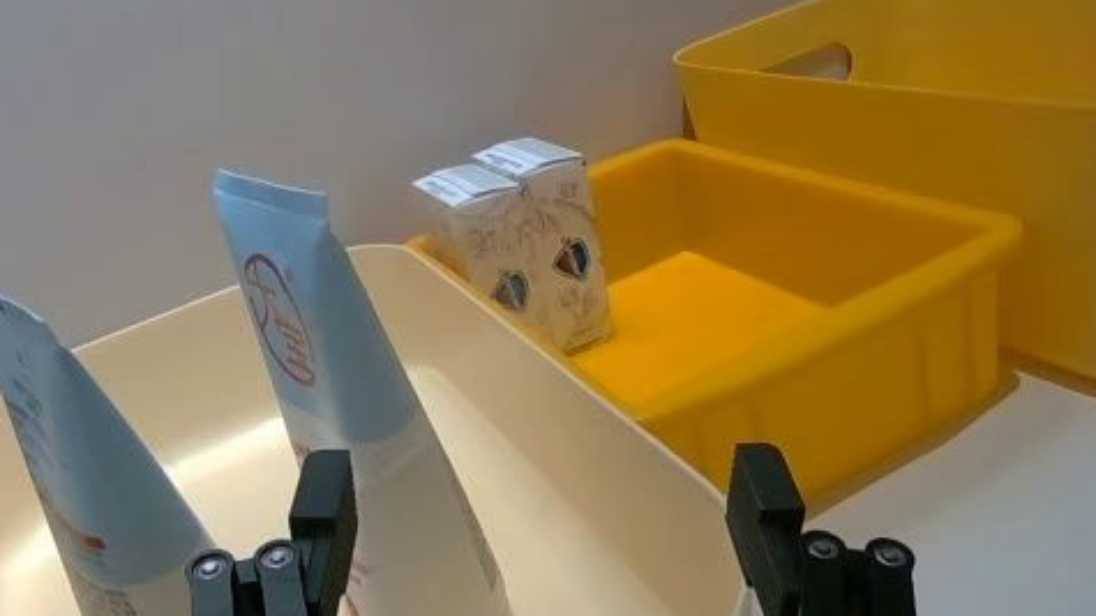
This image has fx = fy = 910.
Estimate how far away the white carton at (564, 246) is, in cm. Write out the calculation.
Physical size ≈ 10.9 cm
Endpoints: (521, 140), (602, 338)
Apparent size = √((602 − 521)² + (338 − 140)²) = 214 px
Distance from the camera = focal length × physical size ÷ apparent size = 910 × 10.9 ÷ 214 = 46.4 cm
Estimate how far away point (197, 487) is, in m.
0.45
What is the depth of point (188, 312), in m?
0.46
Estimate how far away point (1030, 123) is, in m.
0.31
